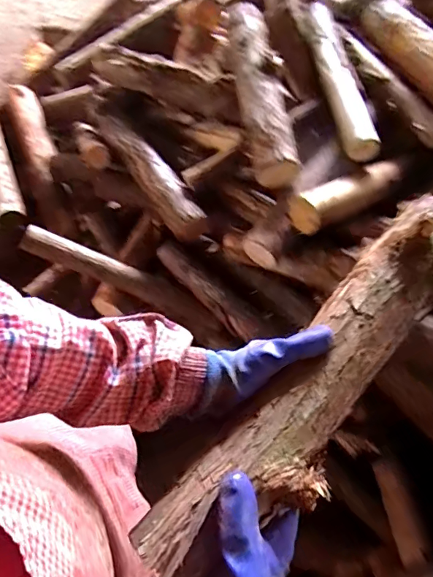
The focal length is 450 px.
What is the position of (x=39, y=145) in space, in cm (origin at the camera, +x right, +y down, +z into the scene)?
(-58.0, -46.8, 150.4)

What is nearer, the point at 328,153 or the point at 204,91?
the point at 328,153

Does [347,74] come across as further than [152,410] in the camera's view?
Yes

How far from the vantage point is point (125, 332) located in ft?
1.337

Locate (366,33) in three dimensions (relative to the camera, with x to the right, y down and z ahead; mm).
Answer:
(381, -646, 1154)

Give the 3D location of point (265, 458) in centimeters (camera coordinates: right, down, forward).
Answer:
(4.3, 15.0, 39.9)

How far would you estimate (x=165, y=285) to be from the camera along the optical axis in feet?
3.996

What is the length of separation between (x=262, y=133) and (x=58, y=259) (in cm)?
57.8

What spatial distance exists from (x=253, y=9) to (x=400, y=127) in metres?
0.507

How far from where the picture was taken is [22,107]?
1.636m

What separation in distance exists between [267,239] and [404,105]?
482 millimetres

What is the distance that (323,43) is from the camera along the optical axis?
1178 millimetres

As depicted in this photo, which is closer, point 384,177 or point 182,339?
point 182,339

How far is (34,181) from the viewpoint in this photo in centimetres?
148.3

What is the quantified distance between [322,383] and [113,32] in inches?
67.88

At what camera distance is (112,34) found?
1.720 meters

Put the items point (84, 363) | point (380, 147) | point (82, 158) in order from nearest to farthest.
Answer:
1. point (84, 363)
2. point (380, 147)
3. point (82, 158)

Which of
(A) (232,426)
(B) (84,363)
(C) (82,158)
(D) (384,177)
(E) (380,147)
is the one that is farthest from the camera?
(C) (82,158)

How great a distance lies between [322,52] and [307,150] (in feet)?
0.835

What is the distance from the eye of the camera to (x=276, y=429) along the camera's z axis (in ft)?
1.346

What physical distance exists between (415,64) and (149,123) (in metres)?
0.719

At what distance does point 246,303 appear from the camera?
129.9 cm

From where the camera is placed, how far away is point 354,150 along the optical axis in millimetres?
1031
